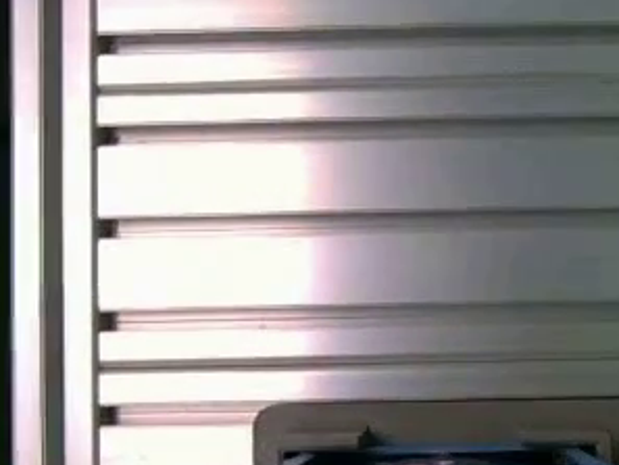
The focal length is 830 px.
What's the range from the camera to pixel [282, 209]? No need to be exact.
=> 0.36 m
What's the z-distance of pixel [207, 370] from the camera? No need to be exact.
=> 0.35 m
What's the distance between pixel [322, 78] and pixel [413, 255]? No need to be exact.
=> 0.09 m
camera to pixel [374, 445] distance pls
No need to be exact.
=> 0.32 m
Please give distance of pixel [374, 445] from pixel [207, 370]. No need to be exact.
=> 0.08 m
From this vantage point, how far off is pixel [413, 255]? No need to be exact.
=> 0.35 m
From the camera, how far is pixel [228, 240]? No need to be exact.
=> 0.36 m
